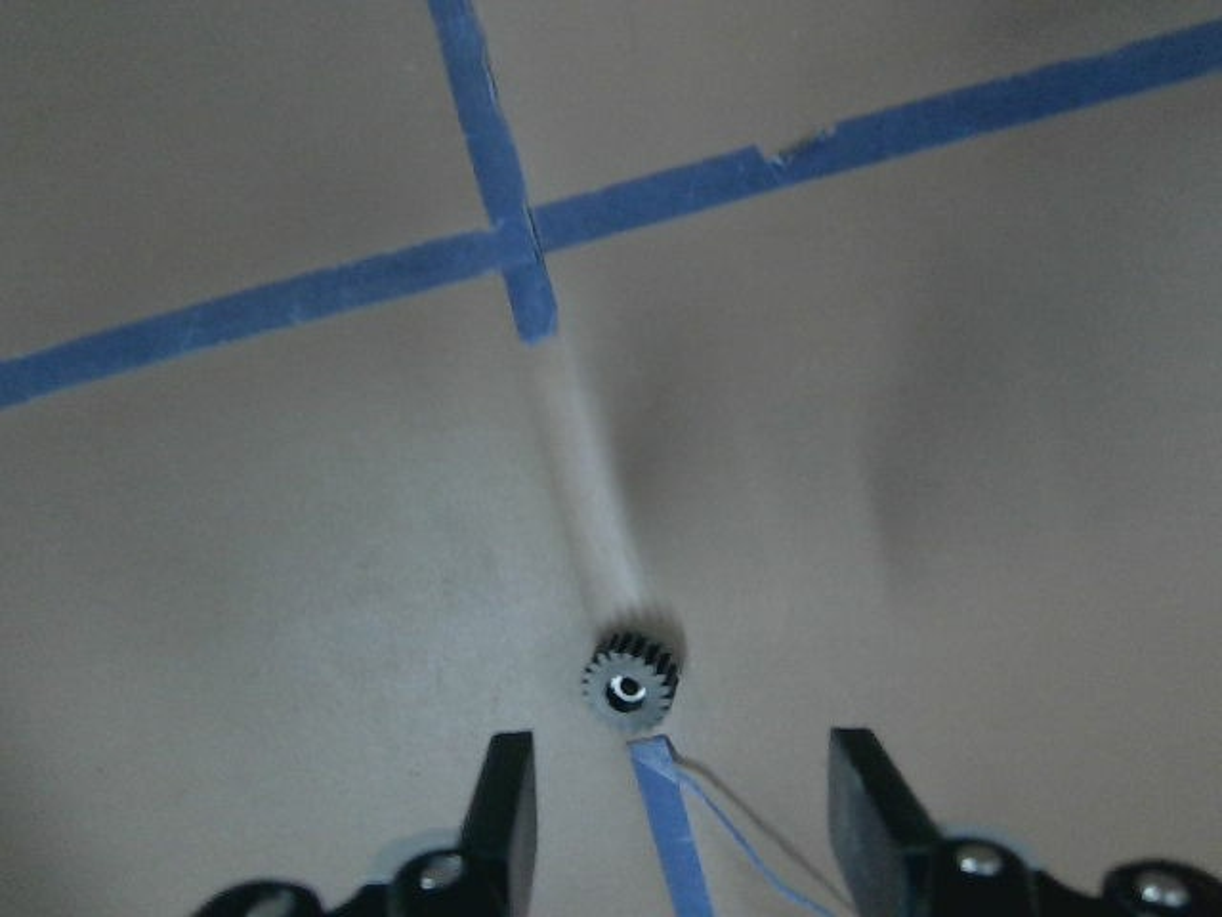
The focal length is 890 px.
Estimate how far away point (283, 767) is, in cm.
22.8
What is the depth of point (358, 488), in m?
0.209
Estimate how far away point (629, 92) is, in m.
0.186
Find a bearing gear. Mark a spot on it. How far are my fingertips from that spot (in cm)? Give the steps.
Where the fingertips would meet: at (680, 778), depth: about 16.0 cm
Bearing gear: at (631, 679), depth: about 21.7 cm
Ahead = object depth - fingertip depth = 21.7 - 16.0 = 5.7 cm
Right of the fingertips: about -0.8 cm
Down from the fingertips: about -0.4 cm
Total distance = sqrt(ahead^2 + right^2 + down^2) = sqrt(5.7^2 + (-0.8)^2 + (-0.4)^2) = 5.8 cm
